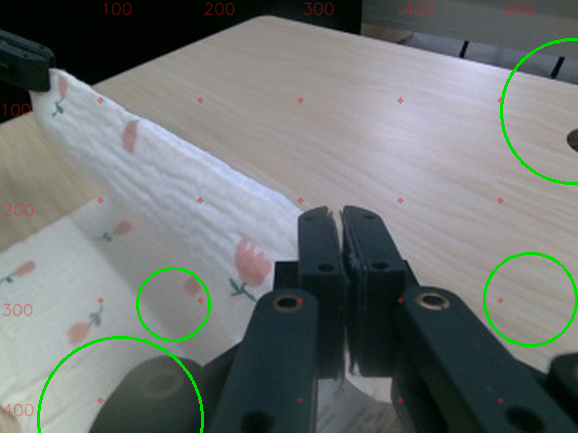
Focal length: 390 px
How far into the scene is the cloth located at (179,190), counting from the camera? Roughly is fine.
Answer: about 179 mm
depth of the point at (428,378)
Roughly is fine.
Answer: about 58 mm
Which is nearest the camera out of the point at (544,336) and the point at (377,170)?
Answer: the point at (544,336)
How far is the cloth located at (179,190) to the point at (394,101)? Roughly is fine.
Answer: about 292 mm
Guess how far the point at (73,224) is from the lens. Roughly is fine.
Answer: about 338 mm
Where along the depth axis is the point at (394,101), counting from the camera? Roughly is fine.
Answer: about 400 mm
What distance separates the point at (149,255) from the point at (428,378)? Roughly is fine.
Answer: about 269 mm
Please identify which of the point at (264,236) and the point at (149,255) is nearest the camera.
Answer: the point at (264,236)
